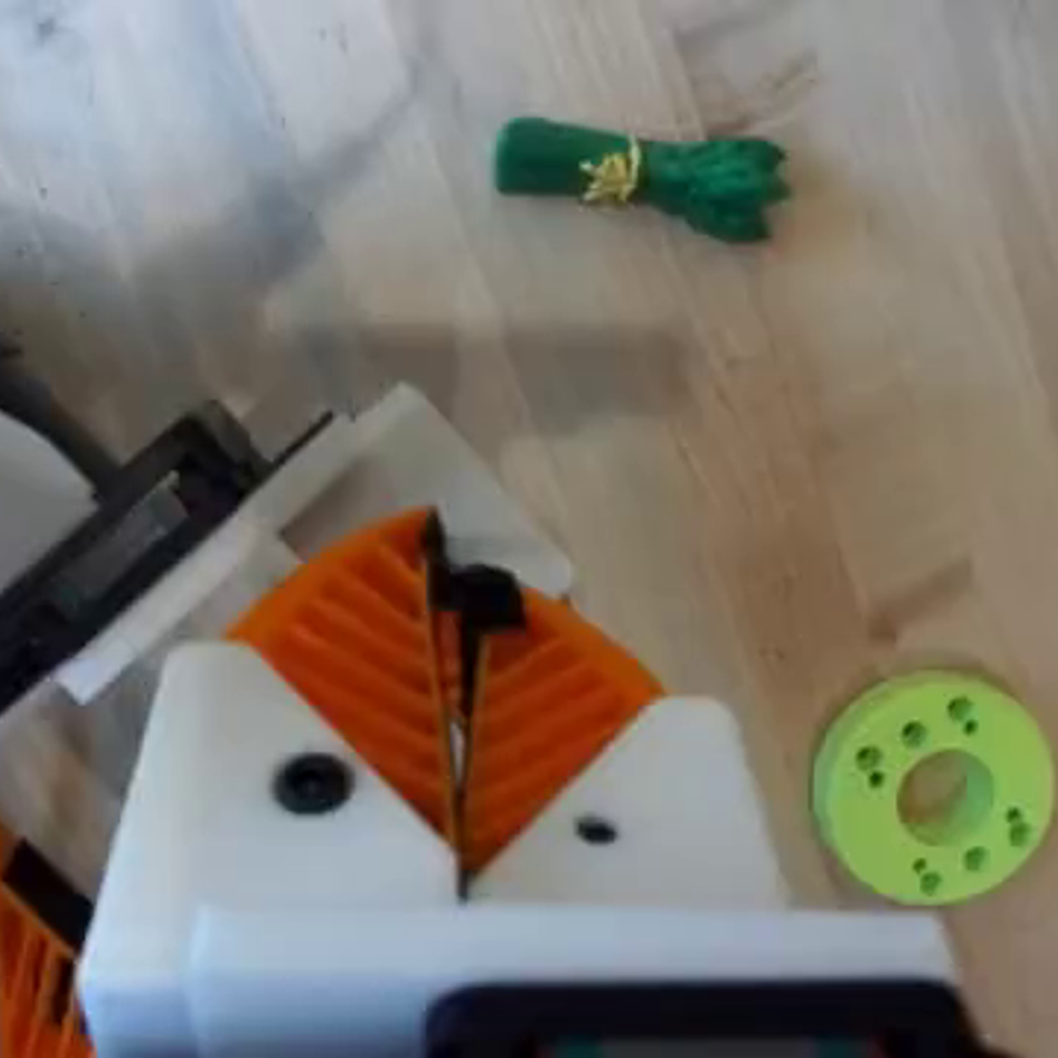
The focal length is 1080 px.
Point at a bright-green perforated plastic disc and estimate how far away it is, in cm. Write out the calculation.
Pixel: (933, 856)
Opposite edges: (850, 871), (1019, 703)
Size in pixels = √((1019 - 850)² + (871 - 703)²) = 238 px
True size ≈ 8.8 cm
Depth = focal length × true size / size in pixels = 1080 × 8.8 / 238 = 39.9 cm
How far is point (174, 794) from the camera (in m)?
0.14
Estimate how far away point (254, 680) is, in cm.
15.5
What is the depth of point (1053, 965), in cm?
43.5
